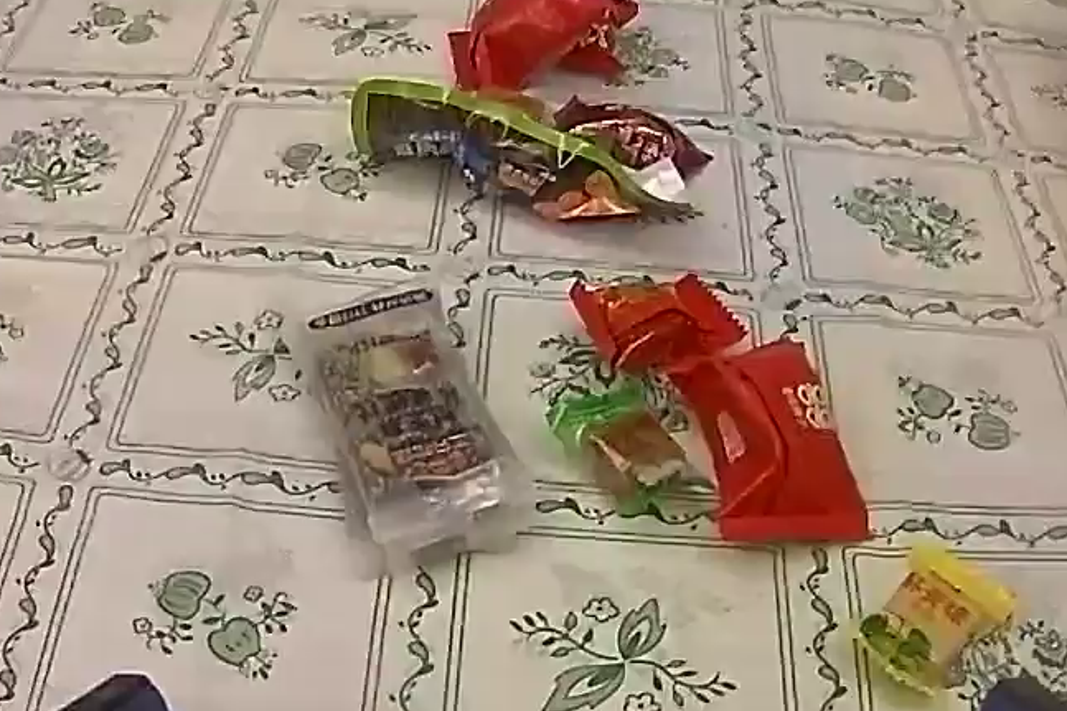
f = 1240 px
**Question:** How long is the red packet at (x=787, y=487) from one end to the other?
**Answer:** 5.5cm

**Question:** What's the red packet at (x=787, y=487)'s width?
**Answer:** 3.4cm

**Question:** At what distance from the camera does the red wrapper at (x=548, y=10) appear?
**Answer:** 42.7cm

